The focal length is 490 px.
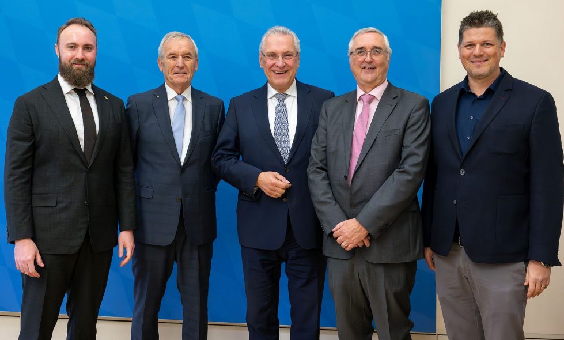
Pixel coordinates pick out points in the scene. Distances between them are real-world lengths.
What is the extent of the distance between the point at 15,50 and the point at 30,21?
0.79 ft

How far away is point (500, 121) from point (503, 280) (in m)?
0.70

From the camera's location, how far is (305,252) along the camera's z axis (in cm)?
255

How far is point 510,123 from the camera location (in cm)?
209

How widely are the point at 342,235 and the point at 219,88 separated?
1675mm

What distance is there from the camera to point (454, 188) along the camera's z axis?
2.21 metres

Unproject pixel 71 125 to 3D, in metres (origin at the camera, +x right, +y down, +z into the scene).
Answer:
(-1.01, -0.22, 2.35)

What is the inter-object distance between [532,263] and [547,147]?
499 mm

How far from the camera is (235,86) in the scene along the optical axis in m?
3.47

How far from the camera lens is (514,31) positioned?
10.5 feet

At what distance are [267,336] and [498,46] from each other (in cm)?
186

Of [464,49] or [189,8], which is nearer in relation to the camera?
[464,49]

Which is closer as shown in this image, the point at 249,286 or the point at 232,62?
the point at 249,286

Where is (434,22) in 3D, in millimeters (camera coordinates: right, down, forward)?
(1011, -975, 3219)

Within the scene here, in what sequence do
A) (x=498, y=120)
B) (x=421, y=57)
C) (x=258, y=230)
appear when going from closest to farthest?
(x=498, y=120)
(x=258, y=230)
(x=421, y=57)

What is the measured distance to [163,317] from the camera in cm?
363

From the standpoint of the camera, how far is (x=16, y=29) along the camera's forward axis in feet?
11.7

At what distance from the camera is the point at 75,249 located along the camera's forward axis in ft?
7.75

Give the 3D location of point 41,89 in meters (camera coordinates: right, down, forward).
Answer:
(-1.17, -0.39, 2.37)

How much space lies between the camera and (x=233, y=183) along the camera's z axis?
8.35 feet

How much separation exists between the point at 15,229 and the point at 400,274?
1.81 meters

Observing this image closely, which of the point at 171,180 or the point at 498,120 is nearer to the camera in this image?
the point at 498,120

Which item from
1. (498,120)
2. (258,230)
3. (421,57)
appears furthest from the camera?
(421,57)
